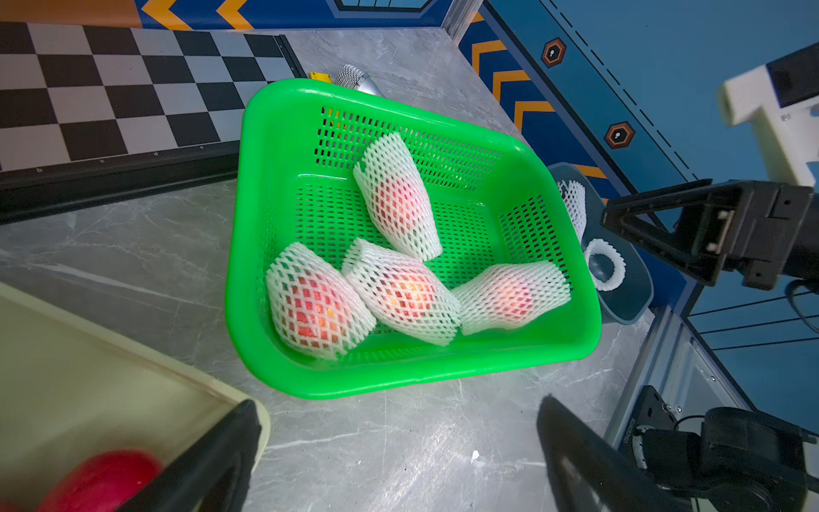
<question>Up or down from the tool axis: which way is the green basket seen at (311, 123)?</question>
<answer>Up.</answer>
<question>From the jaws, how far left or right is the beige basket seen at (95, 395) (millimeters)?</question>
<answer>Left 218 millimeters.</answer>
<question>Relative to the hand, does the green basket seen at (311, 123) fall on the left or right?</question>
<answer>Left.</answer>
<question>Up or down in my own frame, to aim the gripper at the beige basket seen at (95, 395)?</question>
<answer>Down.</answer>
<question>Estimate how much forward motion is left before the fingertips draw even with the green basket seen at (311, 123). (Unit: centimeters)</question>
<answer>25.9 centimeters.</answer>
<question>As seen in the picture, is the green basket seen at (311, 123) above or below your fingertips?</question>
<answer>Above.</answer>
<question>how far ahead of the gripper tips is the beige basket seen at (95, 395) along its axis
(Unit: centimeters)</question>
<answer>7.6 centimeters.</answer>
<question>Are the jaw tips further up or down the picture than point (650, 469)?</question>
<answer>Up.</answer>
